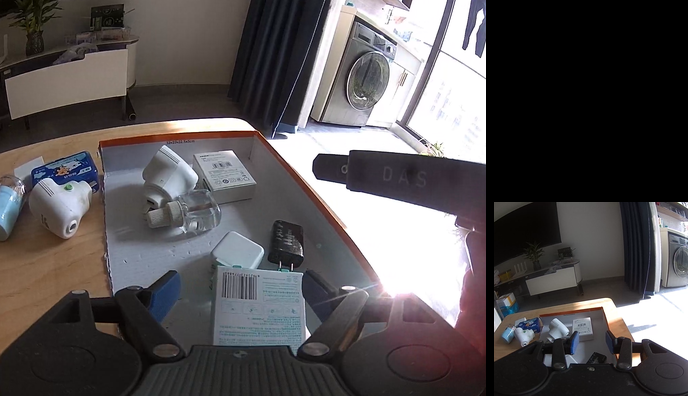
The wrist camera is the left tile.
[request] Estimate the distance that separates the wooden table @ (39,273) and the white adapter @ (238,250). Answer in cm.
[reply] The real-world distance between the wooden table @ (39,273) and the white adapter @ (238,250) is approximately 20.0 centimetres.
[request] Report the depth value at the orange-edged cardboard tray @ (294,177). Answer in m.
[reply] The orange-edged cardboard tray @ (294,177) is at a depth of 0.305 metres.
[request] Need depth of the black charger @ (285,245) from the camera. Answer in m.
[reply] Seen from the camera, the black charger @ (285,245) lies at a depth of 0.246 metres.
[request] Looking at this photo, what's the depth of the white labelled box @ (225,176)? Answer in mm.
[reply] Looking through the camera, the white labelled box @ (225,176) is about 299 millimetres away.
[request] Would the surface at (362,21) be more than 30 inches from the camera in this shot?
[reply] Yes
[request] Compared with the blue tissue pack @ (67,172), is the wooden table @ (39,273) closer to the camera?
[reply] Yes
